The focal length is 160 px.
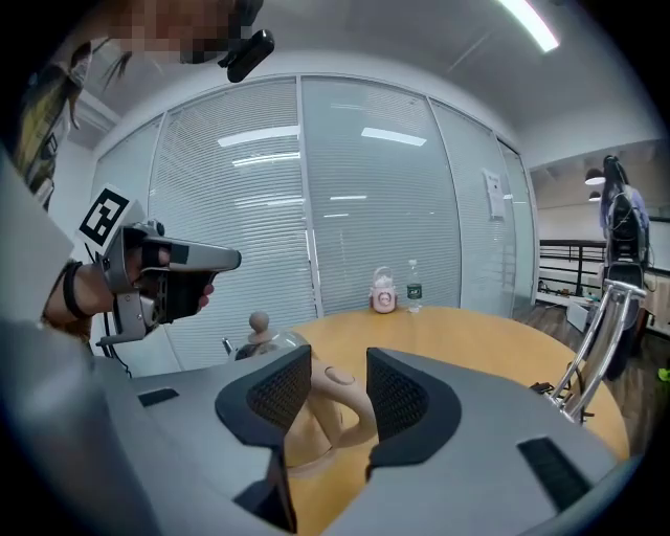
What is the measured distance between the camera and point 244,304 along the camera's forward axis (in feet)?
2.59

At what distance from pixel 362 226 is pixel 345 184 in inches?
10.12

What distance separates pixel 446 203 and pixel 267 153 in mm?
1217

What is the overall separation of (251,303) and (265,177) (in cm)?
69.3

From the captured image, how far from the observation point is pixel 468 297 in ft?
3.52

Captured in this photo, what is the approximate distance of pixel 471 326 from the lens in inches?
16.98

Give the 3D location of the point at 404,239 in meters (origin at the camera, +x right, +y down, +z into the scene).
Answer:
(0.423, -0.175, 0.920)

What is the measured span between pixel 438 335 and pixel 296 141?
114.2 cm

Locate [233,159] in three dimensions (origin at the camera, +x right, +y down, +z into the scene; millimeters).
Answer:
(-581, -617, 706)

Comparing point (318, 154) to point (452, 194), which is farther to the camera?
point (452, 194)

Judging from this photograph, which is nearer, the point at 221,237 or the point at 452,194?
the point at 221,237

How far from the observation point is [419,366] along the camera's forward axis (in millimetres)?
70

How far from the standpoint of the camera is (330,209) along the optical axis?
2.721 ft

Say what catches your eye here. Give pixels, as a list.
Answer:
- handle (338, 402)

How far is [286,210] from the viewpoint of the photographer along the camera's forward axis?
31.18 inches

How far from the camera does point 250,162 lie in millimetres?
728

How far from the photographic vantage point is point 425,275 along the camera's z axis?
3.182ft

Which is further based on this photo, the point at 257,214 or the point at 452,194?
the point at 452,194
